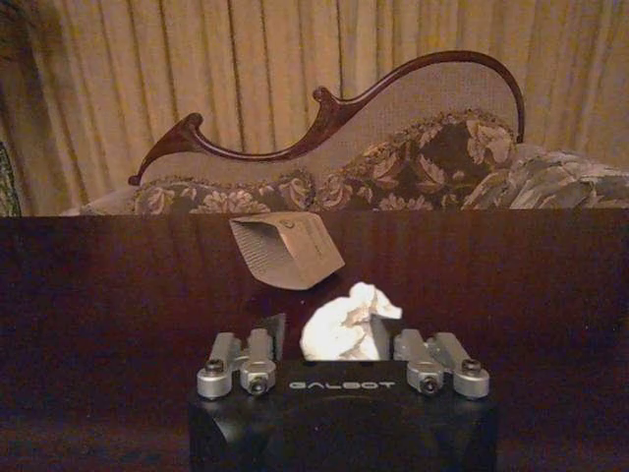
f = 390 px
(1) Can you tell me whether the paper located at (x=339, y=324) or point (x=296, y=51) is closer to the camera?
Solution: The paper located at (x=339, y=324)
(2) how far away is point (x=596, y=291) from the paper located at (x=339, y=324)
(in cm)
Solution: 22.7 cm
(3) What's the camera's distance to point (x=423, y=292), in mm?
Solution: 310 mm
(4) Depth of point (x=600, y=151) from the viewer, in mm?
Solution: 2072 mm
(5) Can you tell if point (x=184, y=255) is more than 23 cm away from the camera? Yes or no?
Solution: Yes
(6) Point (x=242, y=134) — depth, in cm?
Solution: 219.3 cm
